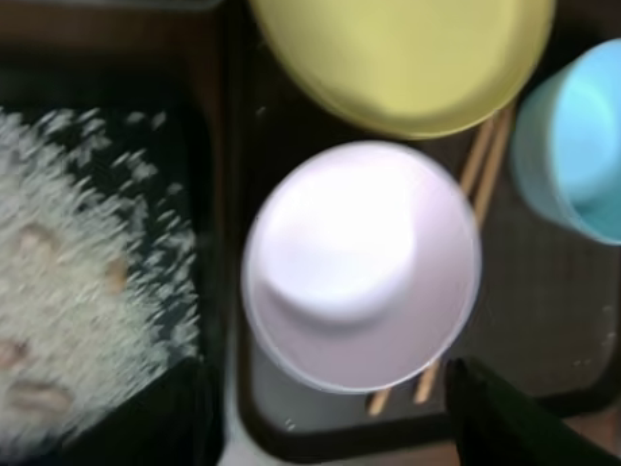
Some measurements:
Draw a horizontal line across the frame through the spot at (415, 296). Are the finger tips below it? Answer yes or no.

yes

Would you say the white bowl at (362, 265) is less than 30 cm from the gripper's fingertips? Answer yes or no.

yes

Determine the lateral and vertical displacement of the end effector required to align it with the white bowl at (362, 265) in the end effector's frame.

right: 2.2 cm, then down: 6.1 cm

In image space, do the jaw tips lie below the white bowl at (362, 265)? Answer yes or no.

yes

